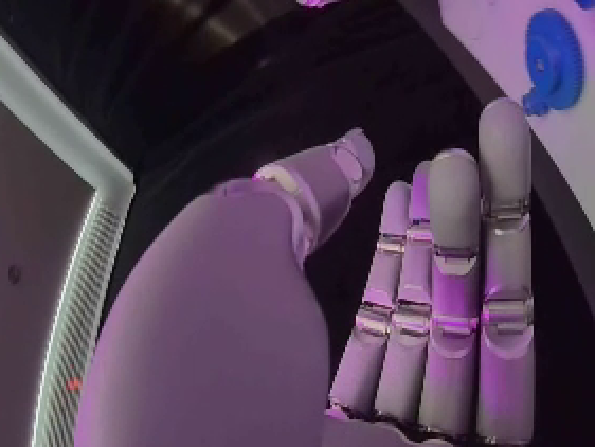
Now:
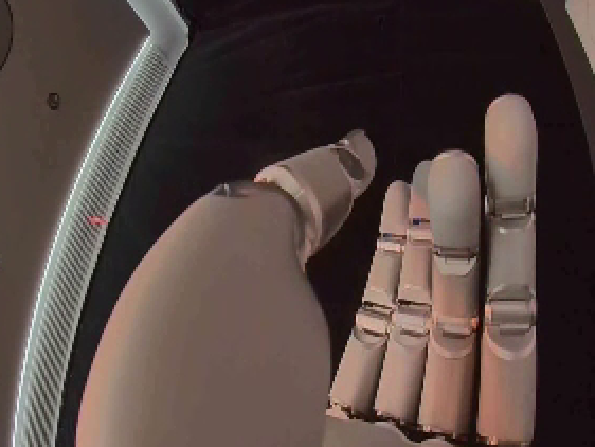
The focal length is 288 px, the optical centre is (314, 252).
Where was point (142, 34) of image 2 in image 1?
[89, 193]
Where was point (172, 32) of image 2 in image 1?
[118, 184]
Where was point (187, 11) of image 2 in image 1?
[129, 159]
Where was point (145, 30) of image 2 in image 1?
[90, 189]
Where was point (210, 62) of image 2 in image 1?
[157, 203]
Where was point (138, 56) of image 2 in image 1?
[89, 214]
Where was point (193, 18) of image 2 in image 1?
[136, 163]
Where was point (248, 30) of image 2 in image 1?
[187, 162]
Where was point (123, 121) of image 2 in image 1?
[85, 281]
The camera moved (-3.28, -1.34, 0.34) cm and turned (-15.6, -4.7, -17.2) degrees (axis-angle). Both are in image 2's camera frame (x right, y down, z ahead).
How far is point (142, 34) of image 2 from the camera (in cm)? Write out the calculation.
Match in image 1: (89, 193)
Lens distortion: too large to triangulate
Depth ≈ 146.4 cm
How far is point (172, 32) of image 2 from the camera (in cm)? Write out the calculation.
Match in image 1: (118, 184)
Lens distortion: too large to triangulate
Depth ≈ 153.2 cm
